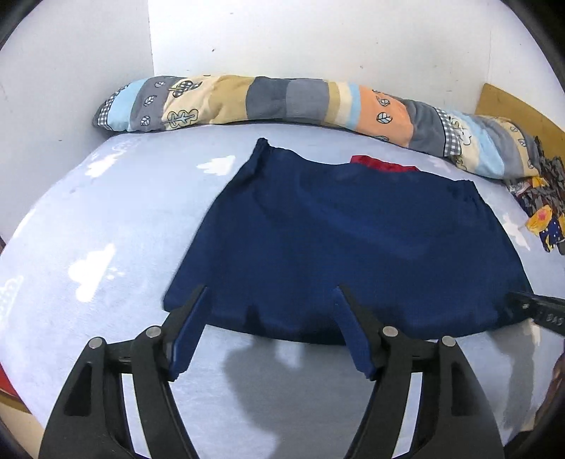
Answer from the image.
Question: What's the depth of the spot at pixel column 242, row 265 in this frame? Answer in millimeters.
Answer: 213 mm.

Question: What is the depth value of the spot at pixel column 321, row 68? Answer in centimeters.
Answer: 79.7 cm.

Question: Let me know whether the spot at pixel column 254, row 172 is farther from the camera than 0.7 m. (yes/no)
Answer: No.

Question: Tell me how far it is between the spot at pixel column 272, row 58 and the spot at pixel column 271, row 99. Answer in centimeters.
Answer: 53.9 cm.

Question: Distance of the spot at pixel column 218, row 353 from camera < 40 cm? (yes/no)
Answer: Yes.

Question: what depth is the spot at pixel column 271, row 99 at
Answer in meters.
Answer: 0.501 m.

